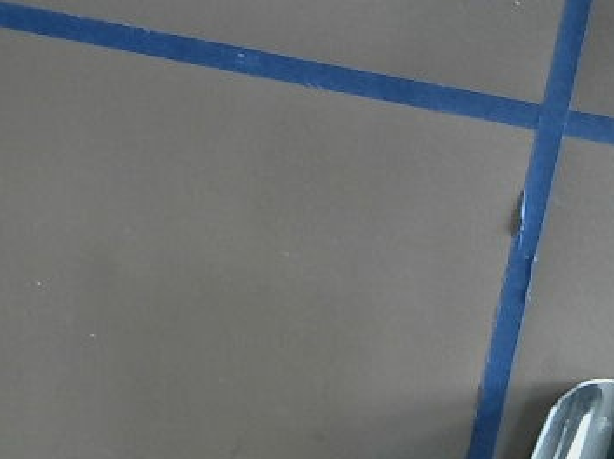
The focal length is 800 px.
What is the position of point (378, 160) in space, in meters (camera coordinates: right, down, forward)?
(0.028, -0.026, 0.310)

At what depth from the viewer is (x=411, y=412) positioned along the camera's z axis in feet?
0.999

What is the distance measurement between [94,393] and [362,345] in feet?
0.351

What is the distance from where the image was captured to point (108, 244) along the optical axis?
0.322 m

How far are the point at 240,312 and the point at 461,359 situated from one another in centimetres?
8.7

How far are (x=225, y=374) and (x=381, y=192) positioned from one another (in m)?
0.093

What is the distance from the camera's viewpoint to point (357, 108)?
312 mm

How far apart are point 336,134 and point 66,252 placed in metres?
0.116

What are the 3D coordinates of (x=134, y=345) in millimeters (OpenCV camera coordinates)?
(-67, 45, 319)

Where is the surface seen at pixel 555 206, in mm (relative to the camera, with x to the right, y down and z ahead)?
(95, -9, 301)

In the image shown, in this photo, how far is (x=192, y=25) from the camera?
32.2cm

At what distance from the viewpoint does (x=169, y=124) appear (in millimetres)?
321

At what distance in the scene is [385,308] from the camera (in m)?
0.307

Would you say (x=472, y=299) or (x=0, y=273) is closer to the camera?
(x=472, y=299)

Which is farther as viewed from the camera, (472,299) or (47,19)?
(47,19)

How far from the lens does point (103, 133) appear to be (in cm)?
32.4

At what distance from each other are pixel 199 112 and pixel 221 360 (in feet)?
0.320

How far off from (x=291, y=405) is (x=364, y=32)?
0.147m

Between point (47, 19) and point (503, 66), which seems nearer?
point (503, 66)

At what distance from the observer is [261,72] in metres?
0.317

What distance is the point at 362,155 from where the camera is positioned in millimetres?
311
